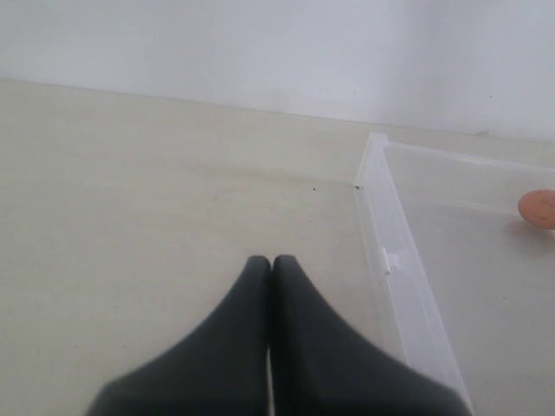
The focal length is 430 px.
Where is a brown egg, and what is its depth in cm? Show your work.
Pixel: (536, 205)
Edges: (536, 190), (536, 226)
Size in pixels = 226 - 190 = 36 px
Physical size ~ 3.7 cm
Depth = focal length * physical size / size in pixels = 430 * 3.7 / 36 = 44.2 cm
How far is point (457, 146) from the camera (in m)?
0.652
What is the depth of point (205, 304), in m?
0.338
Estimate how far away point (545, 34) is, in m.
0.590
